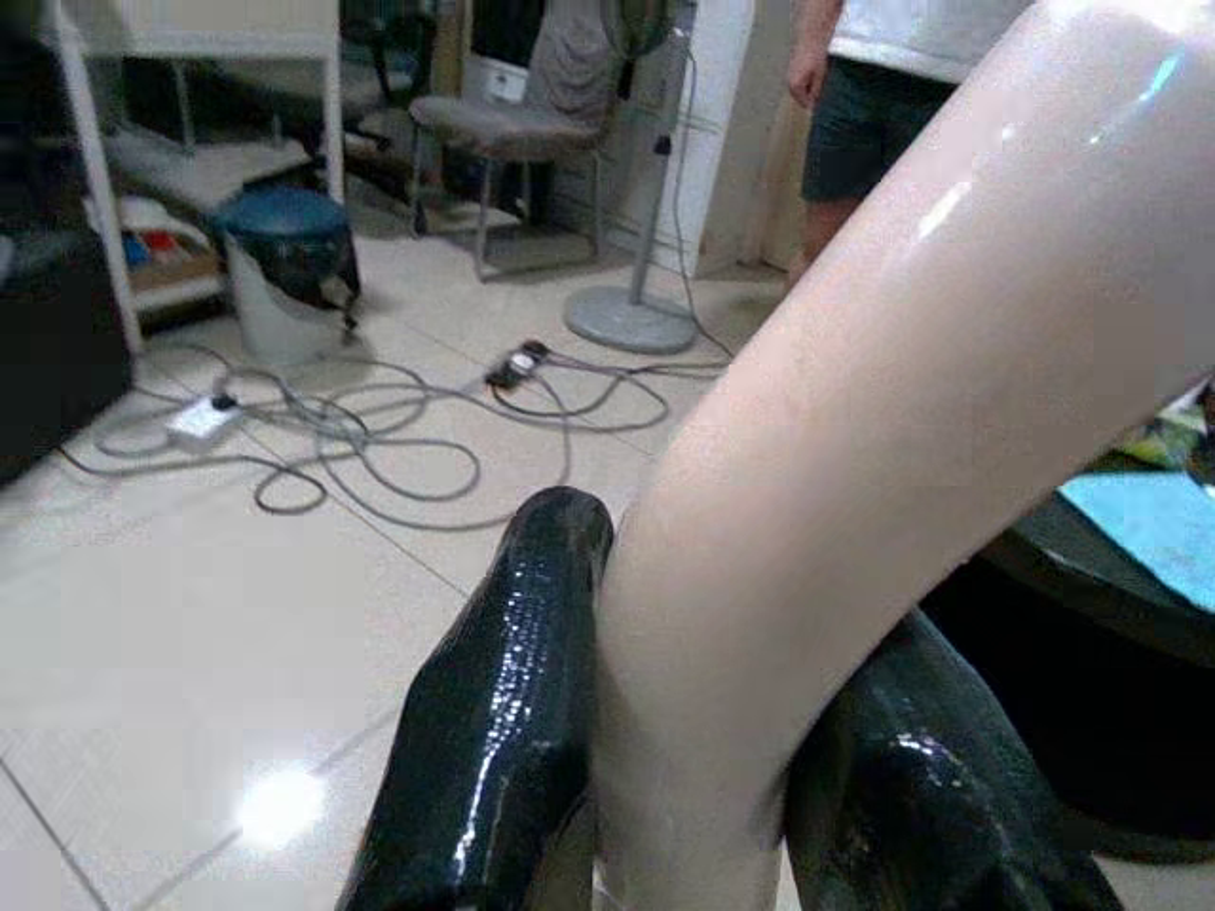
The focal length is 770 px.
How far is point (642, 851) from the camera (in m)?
0.07
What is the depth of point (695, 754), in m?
0.07
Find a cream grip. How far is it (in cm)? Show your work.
Location: (893, 475)
Opposite edges: (762, 331), (1001, 526)
Apparent size = √((1001 - 762)² + (526 - 331)²) = 308 px
True size ≈ 2.4 cm
Distance from the camera = focal length × true size / apparent size = 770 × 2.4 / 308 = 6.0 cm
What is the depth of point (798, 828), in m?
0.07
